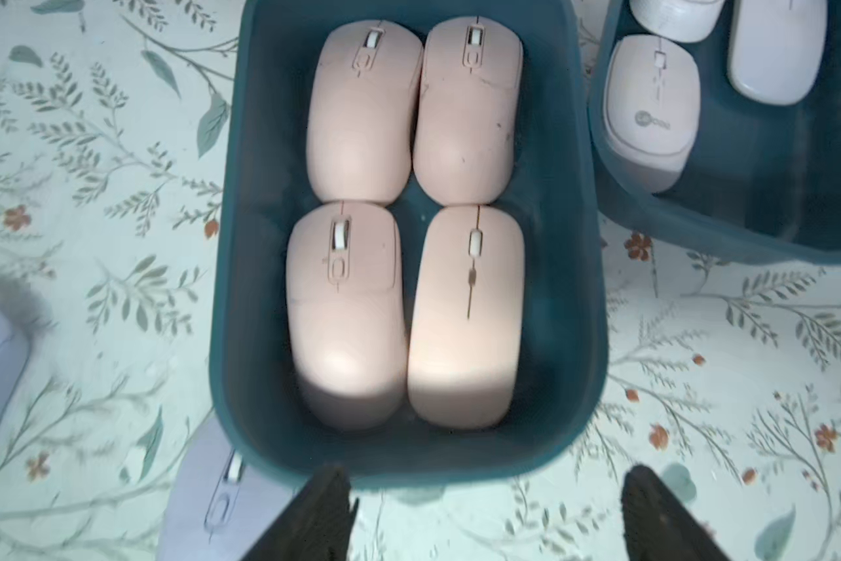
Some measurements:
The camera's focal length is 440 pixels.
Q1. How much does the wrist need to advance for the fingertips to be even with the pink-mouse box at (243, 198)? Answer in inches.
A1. 5.2 inches

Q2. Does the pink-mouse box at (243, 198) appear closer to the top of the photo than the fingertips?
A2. yes

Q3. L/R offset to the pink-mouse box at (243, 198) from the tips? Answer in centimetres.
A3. 11.7 centimetres left

